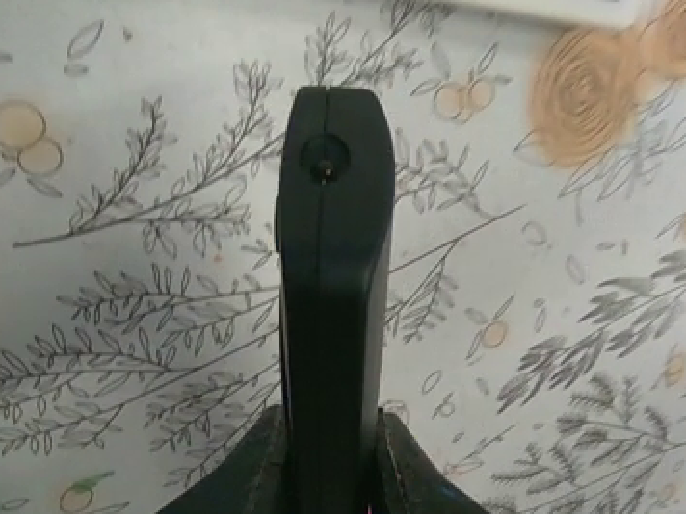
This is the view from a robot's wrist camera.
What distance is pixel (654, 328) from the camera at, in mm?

276 millimeters

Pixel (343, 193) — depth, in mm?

82 millimeters

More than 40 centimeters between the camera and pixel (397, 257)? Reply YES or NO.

NO

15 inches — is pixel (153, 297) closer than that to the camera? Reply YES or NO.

YES

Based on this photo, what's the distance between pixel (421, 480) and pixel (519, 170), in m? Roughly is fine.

0.14 meters

